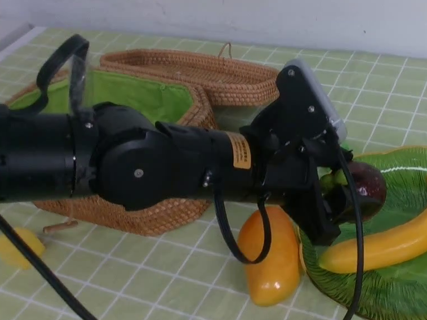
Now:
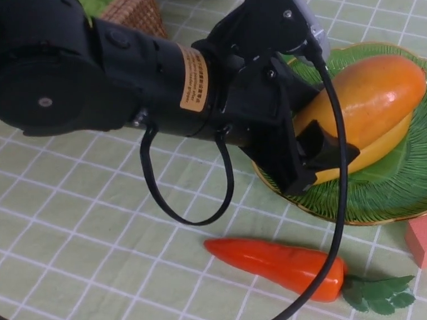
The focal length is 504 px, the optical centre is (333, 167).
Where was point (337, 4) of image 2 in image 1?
[377, 111]
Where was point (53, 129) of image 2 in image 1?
moved
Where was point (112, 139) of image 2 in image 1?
[172, 245]
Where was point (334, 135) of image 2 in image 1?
moved
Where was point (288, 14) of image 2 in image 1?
moved
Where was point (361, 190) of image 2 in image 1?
[409, 290]
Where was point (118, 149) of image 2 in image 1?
[177, 254]
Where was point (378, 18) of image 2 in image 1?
[417, 122]
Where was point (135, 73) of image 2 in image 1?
moved
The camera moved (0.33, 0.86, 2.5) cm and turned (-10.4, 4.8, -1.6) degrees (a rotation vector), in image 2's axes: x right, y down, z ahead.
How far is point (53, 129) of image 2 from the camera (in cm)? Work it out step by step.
Match in image 1: it moved, so can't triangulate
Estimated depth ≈ 27.2 cm
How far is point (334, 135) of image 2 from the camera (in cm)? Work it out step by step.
Match in image 1: it moved, so can't triangulate
Estimated depth ≈ 37.9 cm
